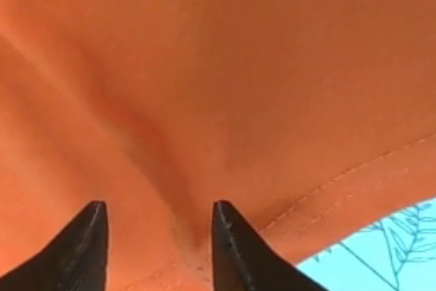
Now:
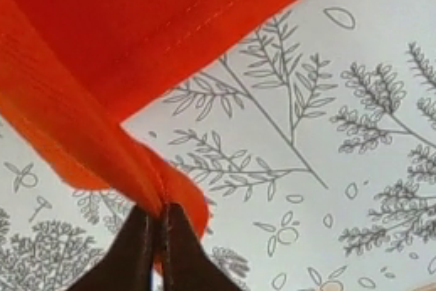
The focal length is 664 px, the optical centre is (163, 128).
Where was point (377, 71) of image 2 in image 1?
out of view
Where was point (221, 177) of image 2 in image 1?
out of view
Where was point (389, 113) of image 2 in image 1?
out of view
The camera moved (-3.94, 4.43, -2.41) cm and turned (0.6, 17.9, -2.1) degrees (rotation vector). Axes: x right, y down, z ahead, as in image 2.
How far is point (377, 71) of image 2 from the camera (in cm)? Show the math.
Same point in image 1: out of view, so can't triangulate
Depth ≈ 21.1 cm
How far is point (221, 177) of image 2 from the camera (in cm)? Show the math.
Same point in image 1: out of view, so can't triangulate
Depth ≈ 23.0 cm
